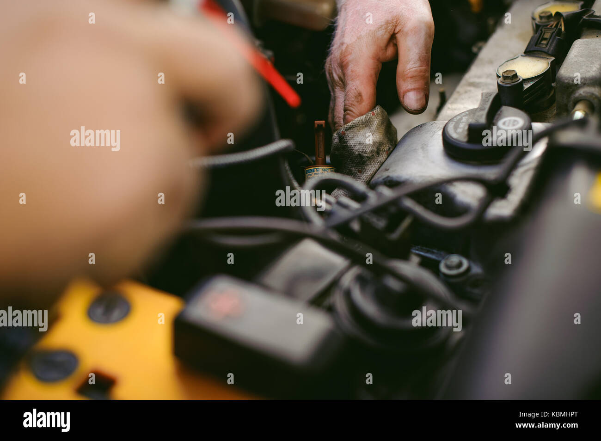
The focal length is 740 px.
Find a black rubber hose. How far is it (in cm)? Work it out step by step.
Position in the image: (244, 155)
Opposite edges: (192, 166), (293, 145)
Apparent span = sqrt((293 - 192)^2 + (166 - 145)^2) = 103 px
Physical span ≈ 7.7 cm
Depth = focal length * physical span / apparent span = 740 * 7.7 / 103 = 55.3 cm
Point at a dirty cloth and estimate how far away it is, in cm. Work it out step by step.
Position in the image: (362, 146)
Opposite edges: (332, 194), (385, 110)
Apparent span = sqrt((385 - 332)^2 + (194 - 110)^2) = 99 px
Physical span ≈ 9.9 cm
Depth = focal length * physical span / apparent span = 740 * 9.9 / 99 = 74.0 cm
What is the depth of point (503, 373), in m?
0.430
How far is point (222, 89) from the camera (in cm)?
54.6
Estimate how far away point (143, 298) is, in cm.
52.2
